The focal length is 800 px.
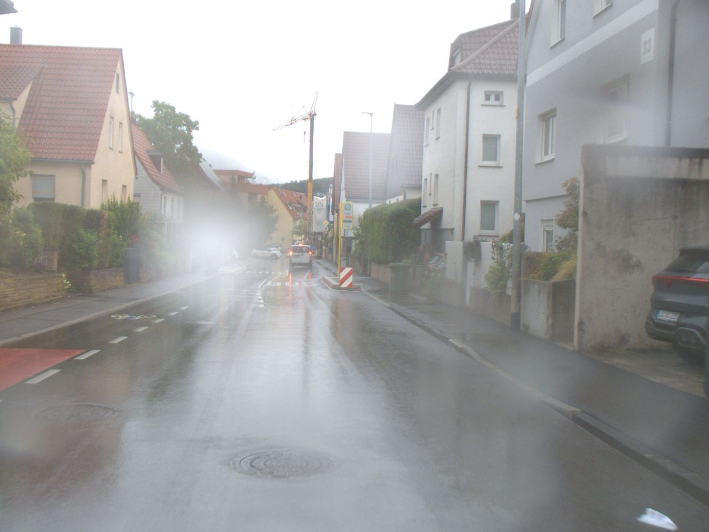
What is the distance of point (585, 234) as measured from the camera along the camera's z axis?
38.6ft

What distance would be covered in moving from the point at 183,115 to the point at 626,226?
169ft

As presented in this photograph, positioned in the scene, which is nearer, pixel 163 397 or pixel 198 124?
pixel 163 397

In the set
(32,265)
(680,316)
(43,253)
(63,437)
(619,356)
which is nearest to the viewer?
(63,437)

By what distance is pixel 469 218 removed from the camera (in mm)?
32117

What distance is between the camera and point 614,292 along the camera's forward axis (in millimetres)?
11801

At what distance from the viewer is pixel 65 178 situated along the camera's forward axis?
102 feet

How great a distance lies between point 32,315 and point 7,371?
24.0 feet

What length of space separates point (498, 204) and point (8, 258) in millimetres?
19112

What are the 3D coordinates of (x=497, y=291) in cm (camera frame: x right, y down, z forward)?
(283, 48, 1603)

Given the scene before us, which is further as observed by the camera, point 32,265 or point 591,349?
point 32,265

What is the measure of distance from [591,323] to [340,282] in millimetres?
20221

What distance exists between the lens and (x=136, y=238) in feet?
109

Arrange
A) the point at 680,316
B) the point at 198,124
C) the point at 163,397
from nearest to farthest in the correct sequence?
the point at 163,397, the point at 680,316, the point at 198,124

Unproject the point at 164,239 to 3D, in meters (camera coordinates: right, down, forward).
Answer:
(-9.00, -1.18, 37.61)

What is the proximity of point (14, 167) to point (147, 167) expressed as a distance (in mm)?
31785

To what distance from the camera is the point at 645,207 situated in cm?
1177

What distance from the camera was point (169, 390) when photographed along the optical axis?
8.43m

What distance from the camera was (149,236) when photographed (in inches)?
1341

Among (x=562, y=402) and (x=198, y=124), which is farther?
(x=198, y=124)

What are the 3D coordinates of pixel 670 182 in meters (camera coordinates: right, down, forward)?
(4.56, -1.15, 11.79)

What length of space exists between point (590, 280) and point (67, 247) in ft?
57.6

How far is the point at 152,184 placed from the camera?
47199mm
